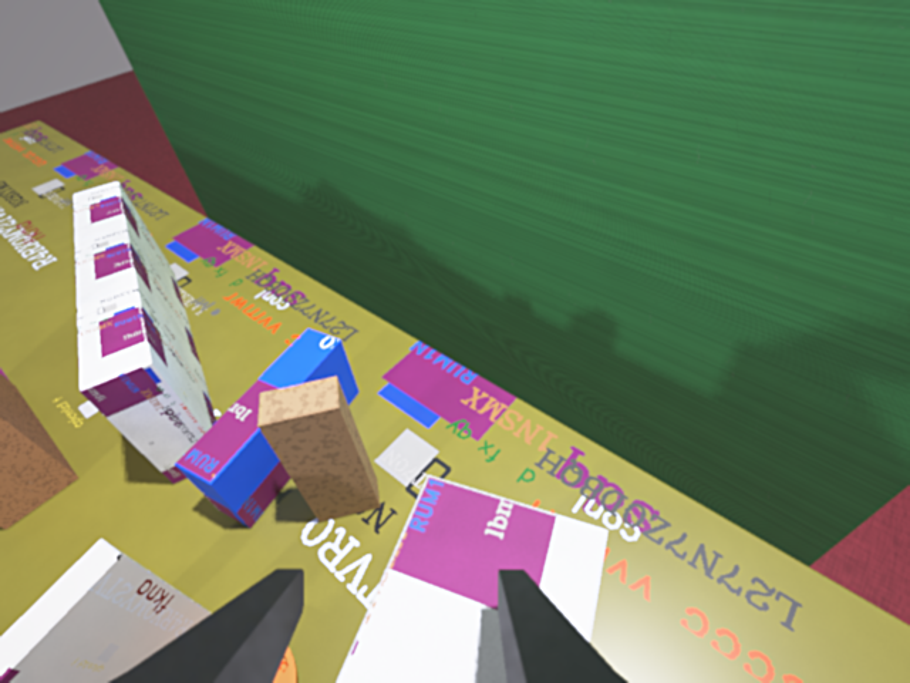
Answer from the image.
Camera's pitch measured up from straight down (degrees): 44
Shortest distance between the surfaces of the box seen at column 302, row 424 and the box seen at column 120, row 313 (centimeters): 7
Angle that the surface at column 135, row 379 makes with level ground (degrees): 89
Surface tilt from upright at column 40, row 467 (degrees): 0
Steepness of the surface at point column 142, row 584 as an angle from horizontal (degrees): 90
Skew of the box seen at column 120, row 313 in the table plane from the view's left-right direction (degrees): 60
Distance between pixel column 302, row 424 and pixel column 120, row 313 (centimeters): 15
